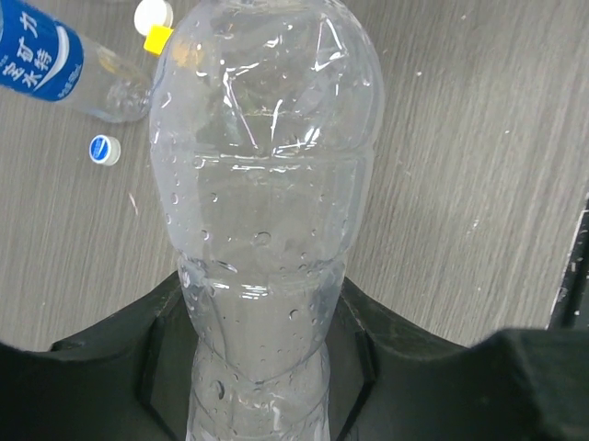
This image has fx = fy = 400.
**whether pixel (261, 377) is farther from the viewer than pixel (570, 288)**
No.

**whether pixel (480, 229) is farther from the viewer than pixel (136, 360)**
Yes.

**whether pixel (270, 300) is farther from the viewer than pixel (478, 231)**
No.

**Tell me the distance between the camera and pixel (280, 346).**
~9.5 centimeters.

**Say how far pixel (280, 346) is from pixel (261, 377).**
~0.9 centimeters.

**what's the real distance pixel (478, 231) to pixel (570, 288)**
~6.8 centimeters.

